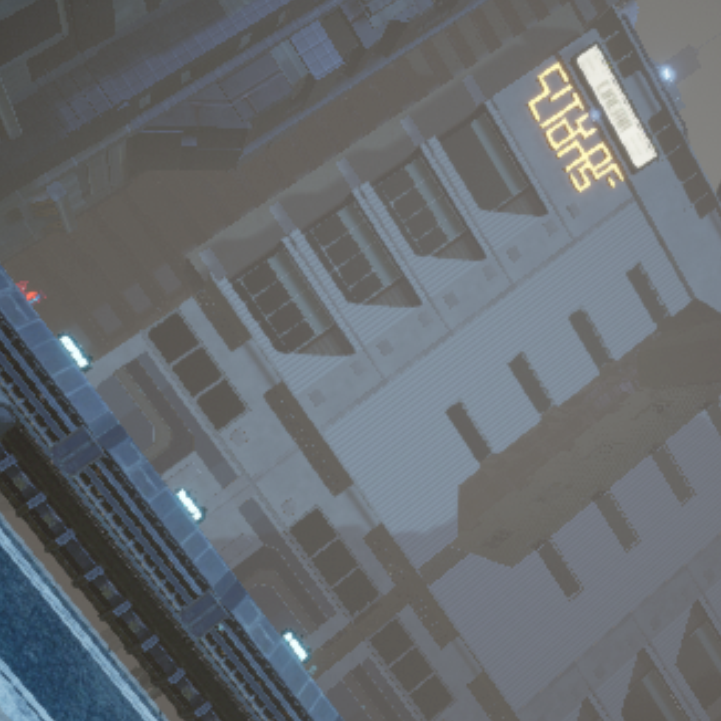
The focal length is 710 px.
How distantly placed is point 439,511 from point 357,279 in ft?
56.7

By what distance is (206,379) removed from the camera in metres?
46.2

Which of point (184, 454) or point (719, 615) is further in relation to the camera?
point (719, 615)

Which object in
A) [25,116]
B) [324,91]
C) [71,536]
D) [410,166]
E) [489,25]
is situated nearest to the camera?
[71,536]

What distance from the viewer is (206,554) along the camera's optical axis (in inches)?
806

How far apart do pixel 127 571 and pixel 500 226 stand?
40820 millimetres

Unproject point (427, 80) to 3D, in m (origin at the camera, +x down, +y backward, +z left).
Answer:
(-24.49, -69.26, -5.73)

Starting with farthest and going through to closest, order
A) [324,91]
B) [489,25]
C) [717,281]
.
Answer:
[489,25] → [717,281] → [324,91]

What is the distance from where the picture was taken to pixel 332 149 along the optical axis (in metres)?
65.8

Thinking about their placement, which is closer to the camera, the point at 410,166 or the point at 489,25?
the point at 410,166

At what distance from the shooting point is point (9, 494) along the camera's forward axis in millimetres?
19445

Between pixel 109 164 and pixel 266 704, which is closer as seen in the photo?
pixel 266 704

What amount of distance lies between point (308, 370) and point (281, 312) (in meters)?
4.28

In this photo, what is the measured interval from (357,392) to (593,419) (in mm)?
40196

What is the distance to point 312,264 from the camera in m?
49.1

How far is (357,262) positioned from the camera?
166ft

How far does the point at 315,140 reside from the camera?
6540cm

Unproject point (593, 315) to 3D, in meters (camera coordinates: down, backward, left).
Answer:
(-2.87, -55.20, -17.17)

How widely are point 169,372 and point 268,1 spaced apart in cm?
2161

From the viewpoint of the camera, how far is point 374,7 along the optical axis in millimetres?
46173

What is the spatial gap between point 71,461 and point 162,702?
58.5 m

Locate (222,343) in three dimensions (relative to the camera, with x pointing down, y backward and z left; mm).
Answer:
(-785, -46523, 9195)

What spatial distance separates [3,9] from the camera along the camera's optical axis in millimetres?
30132
